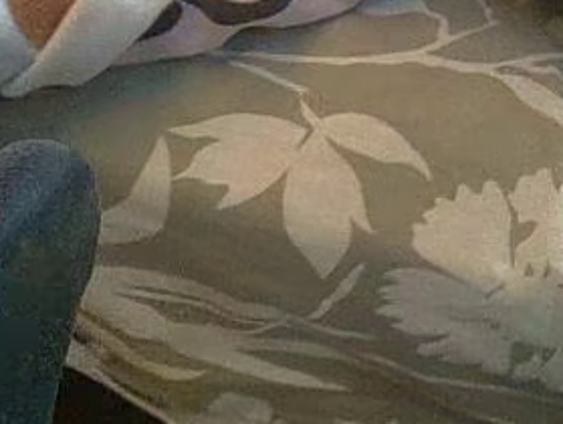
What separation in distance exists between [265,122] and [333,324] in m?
0.088

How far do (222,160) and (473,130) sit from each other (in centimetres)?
8.8

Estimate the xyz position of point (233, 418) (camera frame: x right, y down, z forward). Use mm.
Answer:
(-24, 101, 406)

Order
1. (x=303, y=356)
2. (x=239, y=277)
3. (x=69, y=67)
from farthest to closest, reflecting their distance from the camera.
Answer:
(x=303, y=356), (x=239, y=277), (x=69, y=67)

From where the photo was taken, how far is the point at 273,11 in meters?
0.266

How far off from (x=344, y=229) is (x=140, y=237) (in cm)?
8.0

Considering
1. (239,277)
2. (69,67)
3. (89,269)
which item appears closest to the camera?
(89,269)

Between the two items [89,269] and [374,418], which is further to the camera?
[374,418]

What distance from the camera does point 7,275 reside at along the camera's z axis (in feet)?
0.237

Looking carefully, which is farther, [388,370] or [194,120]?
[388,370]

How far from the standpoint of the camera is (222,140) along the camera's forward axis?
11.23 inches

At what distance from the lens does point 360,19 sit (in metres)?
0.283

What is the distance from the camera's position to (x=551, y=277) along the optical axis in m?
0.278

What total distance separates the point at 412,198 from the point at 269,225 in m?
0.051

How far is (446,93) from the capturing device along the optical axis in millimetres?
280

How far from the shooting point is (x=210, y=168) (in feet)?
0.941

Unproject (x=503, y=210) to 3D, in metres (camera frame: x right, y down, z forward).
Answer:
(0.076, 0.000, 0.278)

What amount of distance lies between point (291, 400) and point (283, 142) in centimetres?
15.7

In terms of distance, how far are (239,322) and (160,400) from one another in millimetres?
91

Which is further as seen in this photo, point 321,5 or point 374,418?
point 374,418

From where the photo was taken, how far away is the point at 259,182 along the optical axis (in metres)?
0.286

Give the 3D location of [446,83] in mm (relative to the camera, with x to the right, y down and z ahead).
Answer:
(57, -45, 280)

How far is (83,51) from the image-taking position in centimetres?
25.2
